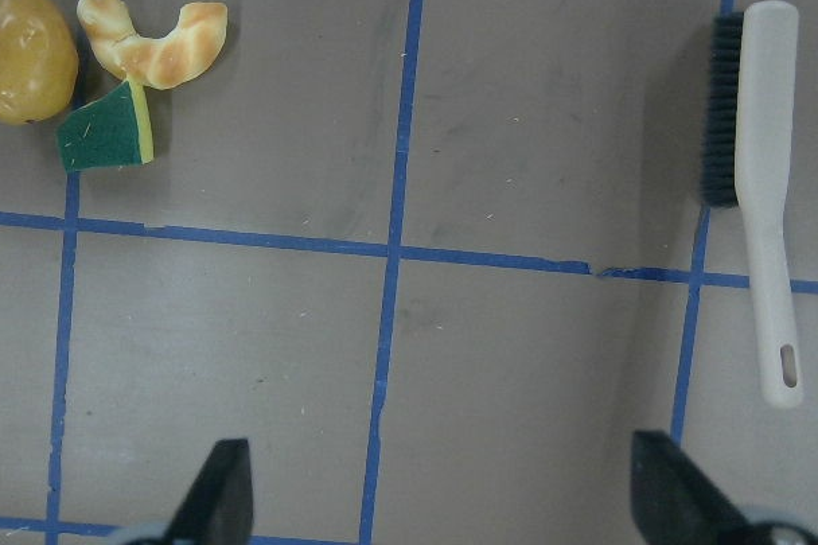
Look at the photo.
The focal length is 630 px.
### Do we move right or left to line up with the green-and-yellow sponge?
left

### On the wrist camera, does the arm need to shift up or down to be pointed dead at the cream brush?
up

### Approach-axis distance from fingertips to the golden croissant, please. Measure in centimetres.
29.3 centimeters

### Work out how far left or right the golden croissant is from the claw. Measure in centimetres.
left: 17.5 centimeters

### Give me the range from the camera to the cream brush. Measure in centimetres.
43.4 centimeters

### From where this photo was taken, how far away is the green-and-yellow sponge in centimetres?
43.6 centimeters

### how far is the cream brush off the gripper centerline, left or right in centimetres?
right: 24.7 centimeters

### In the wrist camera's image, what's the vertical gap between the green-and-yellow sponge and the gripper's pointing direction in centimetres?
up: 9.3 centimeters

